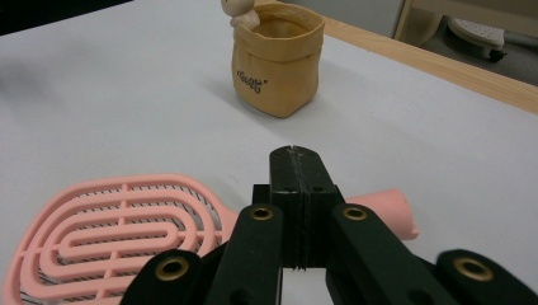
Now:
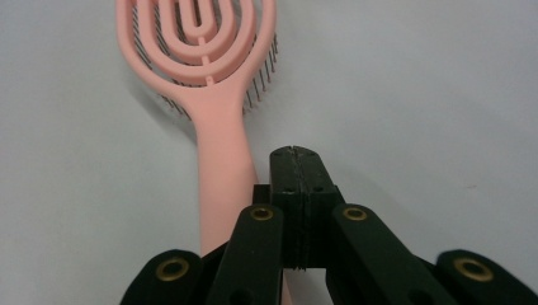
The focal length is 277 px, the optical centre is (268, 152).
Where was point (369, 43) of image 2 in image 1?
[351, 180]
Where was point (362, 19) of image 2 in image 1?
[343, 160]
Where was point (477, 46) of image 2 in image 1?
[437, 177]
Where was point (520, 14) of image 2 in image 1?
[465, 150]
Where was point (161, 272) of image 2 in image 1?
on the gripper
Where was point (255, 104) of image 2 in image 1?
hidden
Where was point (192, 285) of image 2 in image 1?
on the gripper
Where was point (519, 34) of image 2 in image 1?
[468, 166]
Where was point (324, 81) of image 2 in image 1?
hidden
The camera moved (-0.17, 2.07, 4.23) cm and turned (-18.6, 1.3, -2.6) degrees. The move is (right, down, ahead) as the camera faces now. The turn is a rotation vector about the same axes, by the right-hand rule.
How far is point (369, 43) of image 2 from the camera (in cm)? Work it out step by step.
Match in image 1: (351, 180)
Lens distortion: small
With the camera's turn undone = (351, 180) rotated by (18.6, -1.3, 2.6) degrees = (346, 93)
Shift in y = 93 - 43 = 50 px
Pixels from centre = 93 - 152 = -59 px
Depth = (focal length × move down - pixels from centre × move ahead) / shift = (277 × 2.07 - (-59) × 4.23) / 50 = (573.39 - (-249.57)) / 50 = 822.96 / 50 = 16.5 cm
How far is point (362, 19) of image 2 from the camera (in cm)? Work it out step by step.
Match in image 1: (343, 160)
Lens distortion: small
With the camera's turn undone = (343, 160) rotated by (18.6, -1.3, 2.6) degrees = (341, 71)
Shift in y = 71 - 19 = 52 px
Pixels from centre = 71 - 152 = -81 px
Depth = (focal length × move down - pixels from centre × move ahead) / shift = (277 × 2.07 - (-81) × 4.23) / 52 = (573.39 - (-342.63)) / 52 = 916.02 / 52 = 17.6 cm
